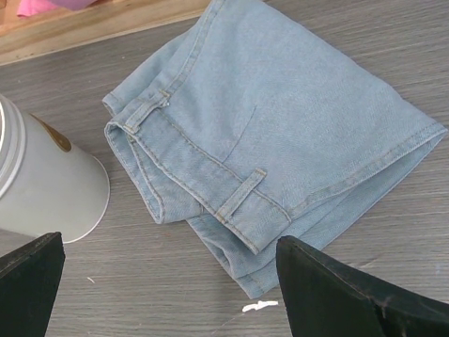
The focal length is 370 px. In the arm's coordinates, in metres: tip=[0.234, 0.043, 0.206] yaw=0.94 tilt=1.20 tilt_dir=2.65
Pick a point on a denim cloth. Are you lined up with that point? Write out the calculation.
Denim cloth: pixel (250, 133)
Spot straight below the gripper: (237, 277)
Error right in the picture ~ 0.016 m
Error up in the picture ~ 0.132 m
Picture right, in the arm's axes = (cos(yaw), sin(yaw)) = (cos(0.94), sin(0.94)) = (0.590, 0.808)
Picture up, in the arm's axes = (-sin(yaw), cos(yaw)) = (-0.808, 0.590)
Move = error right * picture right + error up * picture up = 0.016 * (0.590, 0.808) + 0.132 * (-0.808, 0.590) = (-0.097, 0.091) m
Target = tip + move = (0.234, 0.043) + (-0.097, 0.091) = (0.137, 0.134) m
Length of the move = sqrt((-0.097)**2 + 0.091**2) = 0.133 m
Lined up (within 0.02 m)? 0.133 >= 0.02, so no
